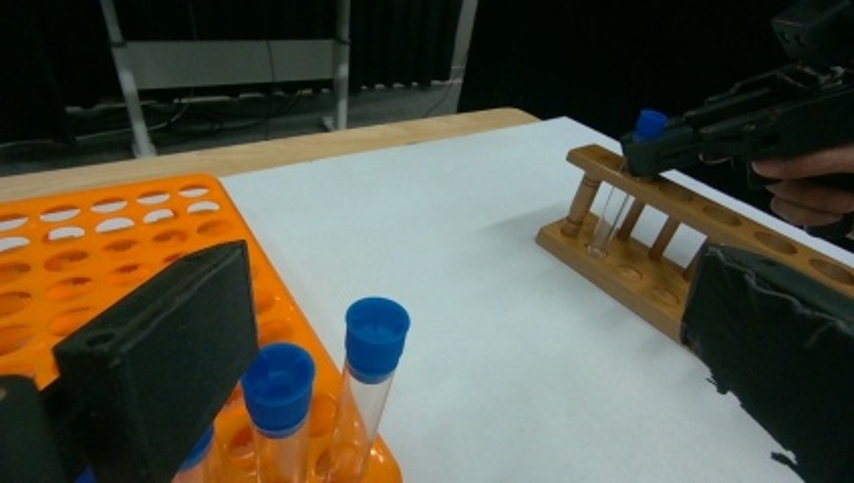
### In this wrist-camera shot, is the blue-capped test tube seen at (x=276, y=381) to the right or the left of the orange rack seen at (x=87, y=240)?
Right.

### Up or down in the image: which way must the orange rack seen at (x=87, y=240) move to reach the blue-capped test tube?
Down.

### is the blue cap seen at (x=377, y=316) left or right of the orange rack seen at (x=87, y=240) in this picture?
Right.

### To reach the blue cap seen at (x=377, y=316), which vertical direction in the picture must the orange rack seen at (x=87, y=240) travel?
Down.

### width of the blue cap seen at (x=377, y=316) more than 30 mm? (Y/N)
N.

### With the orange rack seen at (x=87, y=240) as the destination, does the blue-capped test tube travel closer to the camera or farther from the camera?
Farther.

